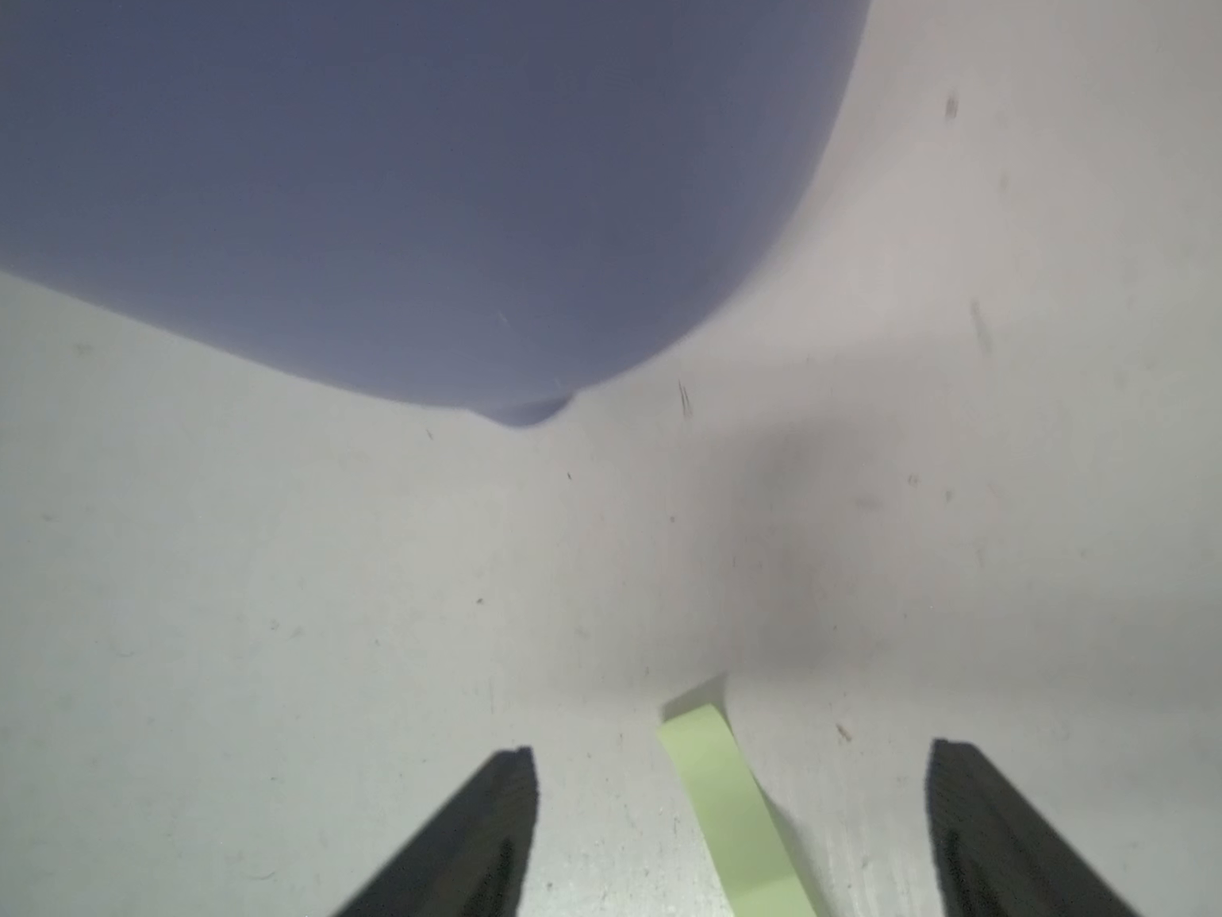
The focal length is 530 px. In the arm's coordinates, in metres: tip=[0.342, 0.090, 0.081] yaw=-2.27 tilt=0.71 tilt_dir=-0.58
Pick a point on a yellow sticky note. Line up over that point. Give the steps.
Yellow sticky note: pixel (758, 879)
Where the gripper would land: (727, 700)
Gap right in the image ≈ 0.008 m
Gap up in the image ≈ -0.042 m
Image right, in the arm's axes = (cos(yaw), sin(yaw)) = (cos(-2.27), sin(-2.27)) = (-0.644, -0.765)
Image up, in the arm's axes = (-sin(yaw), cos(yaw)) = (0.765, -0.644)
Move = gap right × image right + gap up × image up = 0.008 × (-0.644, -0.765) + (-0.042) × (0.765, -0.644) = (-0.037, 0.021) m
New position = tip + move = (0.342, 0.090) + (-0.037, 0.021) = (0.305, 0.111) m
Length of the move = √((-0.037)² + 0.021²) = 0.043 m
Lined up to begin with (within 0.02 m)? 0.043 ≥ 0.02, so no
